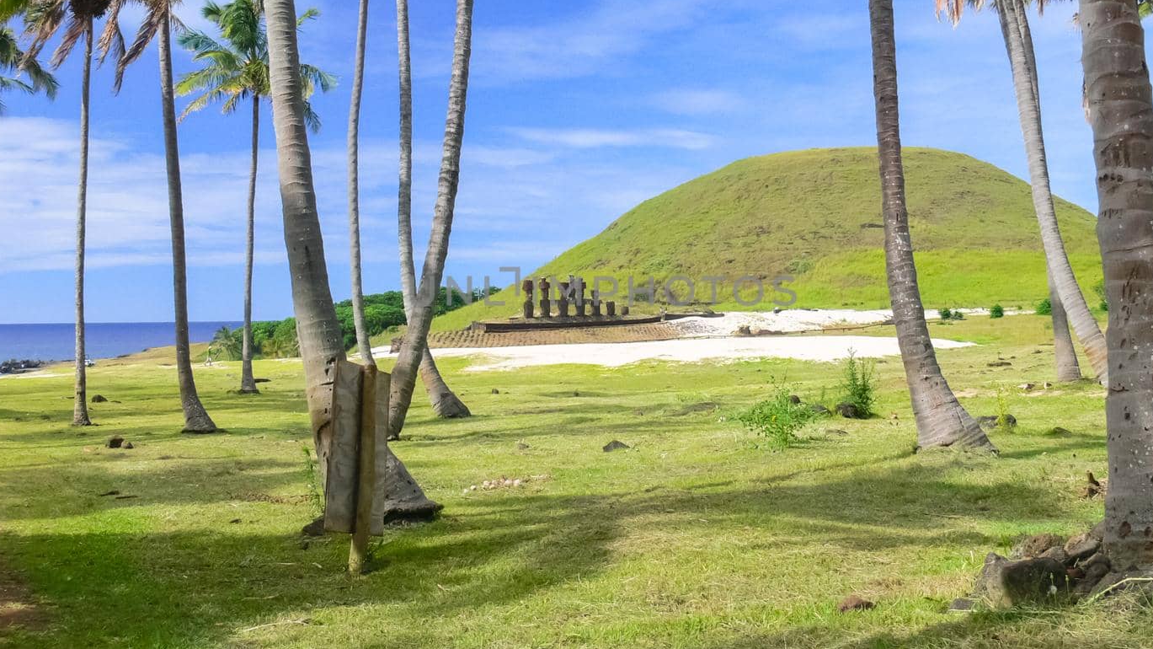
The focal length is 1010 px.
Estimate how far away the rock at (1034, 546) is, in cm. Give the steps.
Edge pixels: (1012, 547), (1064, 542)
Physical span ≈ 35.0 cm
Span in the image = √((1064 - 1012)² + (547 - 542)²) = 52 px
Depth = focal length · physical span / span in the image = 1010 · 35.0 / 52 = 679.8 cm
